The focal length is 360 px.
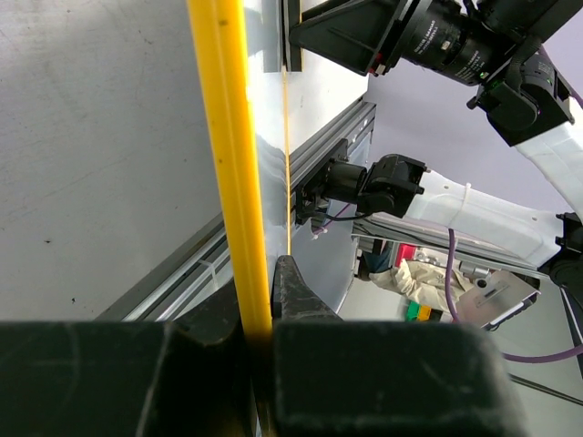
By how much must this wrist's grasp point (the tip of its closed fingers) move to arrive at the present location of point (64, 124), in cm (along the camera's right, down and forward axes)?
(-11.1, -6.8, 3.7)

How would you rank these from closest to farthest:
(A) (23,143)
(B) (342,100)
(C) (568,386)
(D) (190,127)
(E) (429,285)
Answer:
(A) (23,143) → (D) (190,127) → (B) (342,100) → (E) (429,285) → (C) (568,386)

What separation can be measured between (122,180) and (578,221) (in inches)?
21.21

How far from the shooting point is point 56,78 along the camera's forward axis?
0.581ft

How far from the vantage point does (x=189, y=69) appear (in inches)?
10.15

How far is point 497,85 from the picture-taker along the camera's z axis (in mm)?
343

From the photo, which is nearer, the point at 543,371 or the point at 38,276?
the point at 38,276

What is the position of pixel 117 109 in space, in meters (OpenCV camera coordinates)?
(-0.100, -0.068, 0.214)

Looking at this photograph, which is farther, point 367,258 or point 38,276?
point 367,258

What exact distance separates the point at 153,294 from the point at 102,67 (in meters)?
0.166

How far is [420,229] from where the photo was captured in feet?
2.820

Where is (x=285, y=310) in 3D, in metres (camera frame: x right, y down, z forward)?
(0.000, 0.022, 0.087)

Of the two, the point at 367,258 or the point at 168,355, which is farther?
the point at 367,258

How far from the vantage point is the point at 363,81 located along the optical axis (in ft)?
2.206

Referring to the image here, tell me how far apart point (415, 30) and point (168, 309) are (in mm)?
330

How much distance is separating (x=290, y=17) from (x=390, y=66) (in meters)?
0.104

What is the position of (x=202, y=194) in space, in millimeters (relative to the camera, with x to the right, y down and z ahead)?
(-71, -24, 310)

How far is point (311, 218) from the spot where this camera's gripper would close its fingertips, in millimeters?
442

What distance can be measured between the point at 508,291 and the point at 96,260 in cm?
94.8

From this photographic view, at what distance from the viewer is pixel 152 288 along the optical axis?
11.05 inches

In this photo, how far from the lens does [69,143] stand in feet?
0.629

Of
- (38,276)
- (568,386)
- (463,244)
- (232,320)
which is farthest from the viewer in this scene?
(568,386)

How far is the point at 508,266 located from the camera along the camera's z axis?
79.3 centimetres

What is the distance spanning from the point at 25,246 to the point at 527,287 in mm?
949

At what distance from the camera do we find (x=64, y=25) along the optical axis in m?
0.174

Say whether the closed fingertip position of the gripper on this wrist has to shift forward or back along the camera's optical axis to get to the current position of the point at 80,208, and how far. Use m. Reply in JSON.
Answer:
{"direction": "forward", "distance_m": 0.058}

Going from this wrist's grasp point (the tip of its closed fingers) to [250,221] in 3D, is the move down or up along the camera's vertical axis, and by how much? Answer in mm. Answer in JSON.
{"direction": "up", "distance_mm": 17}
